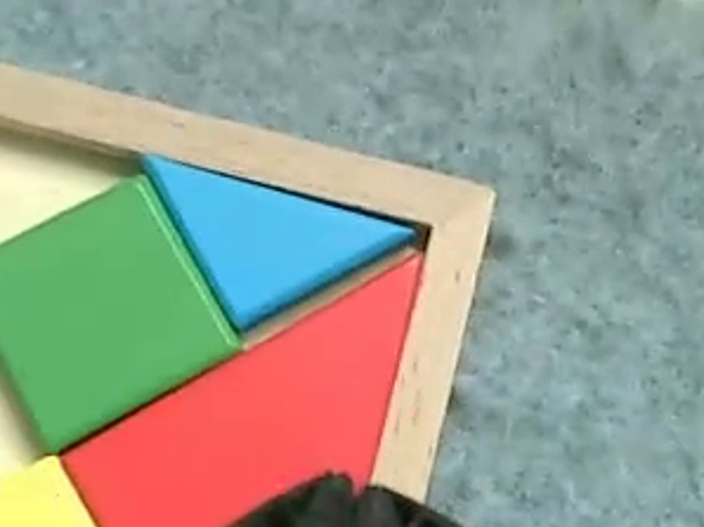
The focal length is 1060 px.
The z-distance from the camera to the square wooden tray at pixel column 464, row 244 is 18.0 cm.
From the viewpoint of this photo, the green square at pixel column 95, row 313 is 17.7 cm away.
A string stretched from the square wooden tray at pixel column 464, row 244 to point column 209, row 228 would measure 4.3 cm.
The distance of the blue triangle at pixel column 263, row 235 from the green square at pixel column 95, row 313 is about 3.0 cm.
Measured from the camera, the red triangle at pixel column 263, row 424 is 17.4 cm away.
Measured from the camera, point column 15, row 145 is 19.0 cm away.
